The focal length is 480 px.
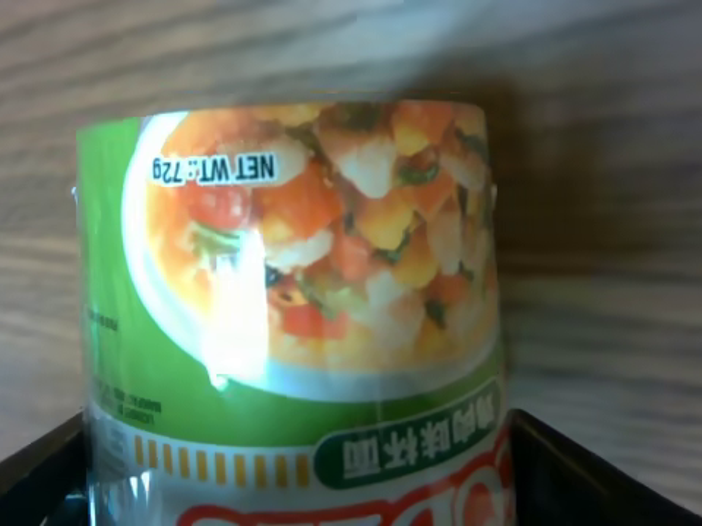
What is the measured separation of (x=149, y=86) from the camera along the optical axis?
125mm

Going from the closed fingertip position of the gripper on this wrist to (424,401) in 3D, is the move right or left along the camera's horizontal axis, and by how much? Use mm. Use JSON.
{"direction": "right", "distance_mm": 19}

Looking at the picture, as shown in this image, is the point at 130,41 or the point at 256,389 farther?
the point at 130,41

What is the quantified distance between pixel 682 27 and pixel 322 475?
105mm

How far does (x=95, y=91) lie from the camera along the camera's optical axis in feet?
0.424

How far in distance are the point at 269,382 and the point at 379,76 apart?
0.262 feet

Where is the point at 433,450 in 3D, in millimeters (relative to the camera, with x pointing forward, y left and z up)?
(67, -11, -26)

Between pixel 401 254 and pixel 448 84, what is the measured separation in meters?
0.061

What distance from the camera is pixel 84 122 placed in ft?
0.438

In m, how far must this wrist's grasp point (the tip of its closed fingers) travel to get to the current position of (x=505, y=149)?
0.076

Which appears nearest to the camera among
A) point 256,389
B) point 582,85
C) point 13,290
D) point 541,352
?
point 256,389

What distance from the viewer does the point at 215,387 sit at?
0.060m

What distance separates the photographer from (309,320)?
0.060 metres

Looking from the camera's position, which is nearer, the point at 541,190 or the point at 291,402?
the point at 291,402

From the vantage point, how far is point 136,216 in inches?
2.41

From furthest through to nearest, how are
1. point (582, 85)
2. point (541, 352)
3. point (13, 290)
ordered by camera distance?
1. point (13, 290)
2. point (541, 352)
3. point (582, 85)

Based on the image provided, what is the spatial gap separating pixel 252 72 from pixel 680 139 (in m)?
0.096

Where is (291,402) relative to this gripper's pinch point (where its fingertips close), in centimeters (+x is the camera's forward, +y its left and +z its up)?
(-3.4, -0.2, 1.7)

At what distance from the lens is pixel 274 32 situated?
4.44 inches

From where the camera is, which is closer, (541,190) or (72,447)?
(72,447)

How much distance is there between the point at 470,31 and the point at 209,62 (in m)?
0.064

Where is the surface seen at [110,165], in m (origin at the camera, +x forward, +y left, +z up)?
(0.063, 0.034, 0.014)

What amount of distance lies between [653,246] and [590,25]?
49 millimetres

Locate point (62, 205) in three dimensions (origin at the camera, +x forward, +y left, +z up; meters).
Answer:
(0.146, 0.094, 0.019)

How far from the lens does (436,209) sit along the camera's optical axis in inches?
2.62

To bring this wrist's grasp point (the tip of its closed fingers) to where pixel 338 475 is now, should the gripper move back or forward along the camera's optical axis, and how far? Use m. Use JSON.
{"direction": "back", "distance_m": 0.033}

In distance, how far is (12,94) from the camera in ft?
0.446
